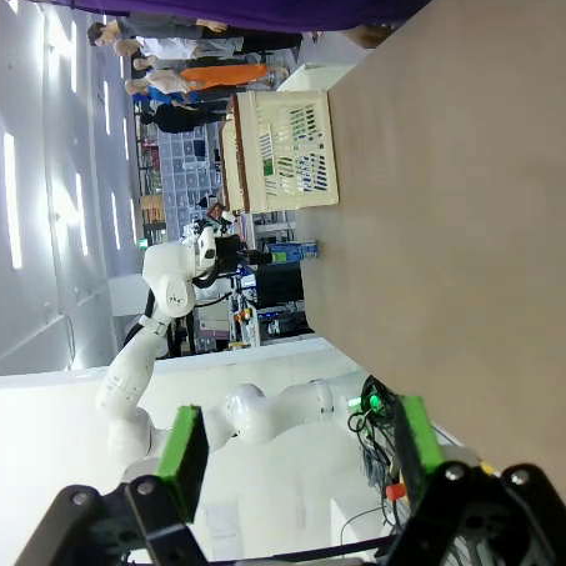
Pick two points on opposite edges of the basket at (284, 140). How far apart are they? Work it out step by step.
Actual span ≈ 23.0 cm
Edges: (272, 93), (284, 208)
Apparent span = sqrt((284 - 272)^2 + (208 - 93)^2) = 116 px
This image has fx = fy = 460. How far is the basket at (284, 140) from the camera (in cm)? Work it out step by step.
Distance from the camera = focal length * actual span / apparent span = 460 * 23.0 / 116 = 91.2 cm
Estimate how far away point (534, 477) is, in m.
0.087
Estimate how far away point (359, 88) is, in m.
0.707
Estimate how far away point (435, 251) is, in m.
0.564
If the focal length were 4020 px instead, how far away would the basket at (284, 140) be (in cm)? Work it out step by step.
Distance from the camera = focal length * actual span / apparent span = 4020 * 23.0 / 116 = 797.1 cm
